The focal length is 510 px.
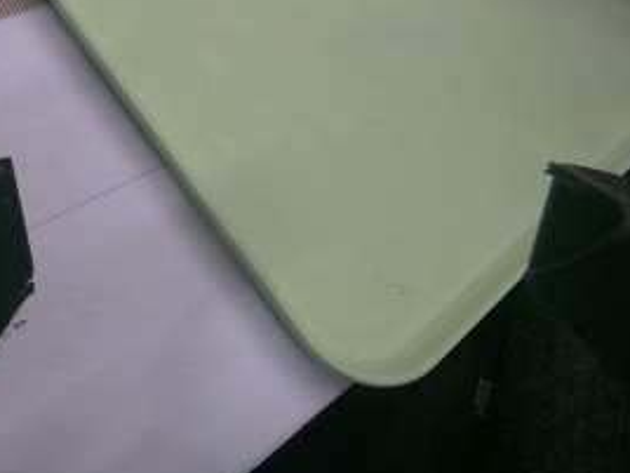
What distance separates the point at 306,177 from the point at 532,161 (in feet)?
0.412

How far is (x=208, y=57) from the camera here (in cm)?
21.7

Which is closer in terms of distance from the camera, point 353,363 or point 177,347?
point 177,347

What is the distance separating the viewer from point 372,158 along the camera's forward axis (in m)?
0.230

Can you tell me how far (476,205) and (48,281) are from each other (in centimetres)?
18.3

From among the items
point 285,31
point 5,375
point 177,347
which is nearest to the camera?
point 5,375

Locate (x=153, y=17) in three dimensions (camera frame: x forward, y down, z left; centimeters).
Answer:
(21.3, -9.6, 7.0)

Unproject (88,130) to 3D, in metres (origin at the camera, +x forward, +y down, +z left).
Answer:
(0.184, -0.040, 0.086)

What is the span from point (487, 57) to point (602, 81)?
0.265ft

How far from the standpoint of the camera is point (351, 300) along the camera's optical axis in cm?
19.7

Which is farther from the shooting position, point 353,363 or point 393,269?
point 393,269

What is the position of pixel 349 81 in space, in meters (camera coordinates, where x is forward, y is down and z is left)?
(0.244, -0.073, -0.015)

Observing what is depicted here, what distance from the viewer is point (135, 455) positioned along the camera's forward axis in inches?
5.85

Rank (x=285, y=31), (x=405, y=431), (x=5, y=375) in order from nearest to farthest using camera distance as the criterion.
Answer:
1. (x=5, y=375)
2. (x=285, y=31)
3. (x=405, y=431)

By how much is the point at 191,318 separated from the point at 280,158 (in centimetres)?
7.7

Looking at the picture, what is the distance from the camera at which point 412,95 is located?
10.07 inches

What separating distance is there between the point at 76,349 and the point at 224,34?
0.150 m

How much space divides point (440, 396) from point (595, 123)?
0.565ft

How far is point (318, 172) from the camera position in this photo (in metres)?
0.215

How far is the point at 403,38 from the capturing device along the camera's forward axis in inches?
10.63

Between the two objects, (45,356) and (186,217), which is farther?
(186,217)

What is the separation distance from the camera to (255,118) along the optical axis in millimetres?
214

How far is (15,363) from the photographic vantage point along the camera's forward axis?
0.145 meters
